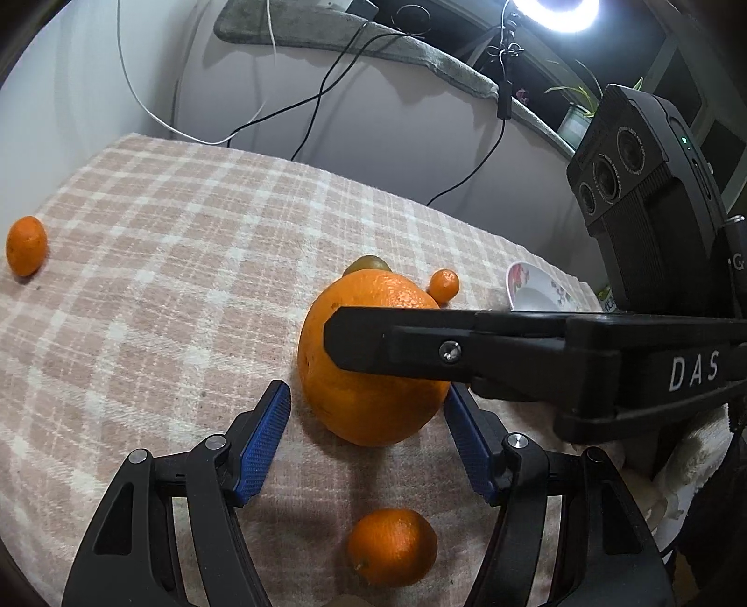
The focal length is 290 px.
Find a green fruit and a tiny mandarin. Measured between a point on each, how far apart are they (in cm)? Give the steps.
Green fruit: pixel (372, 260), depth ≈ 17.7 cm
Tiny mandarin: pixel (444, 283), depth ≈ 21.2 cm
Difference in the image plane ≈ 5.6 cm
Depth difference = 21.2 - 17.7 = 3.5 cm
Total distance = √(difference in the image plane² + depth difference²) = √(5.6² + 3.5²) = 6.6 cm
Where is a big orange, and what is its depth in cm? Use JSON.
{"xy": [367, 409], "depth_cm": 9.1}
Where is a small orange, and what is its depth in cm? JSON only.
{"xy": [392, 544], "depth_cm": 7.8}
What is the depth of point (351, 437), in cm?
10.2
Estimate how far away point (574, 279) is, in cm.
44.6
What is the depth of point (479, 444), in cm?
7.6
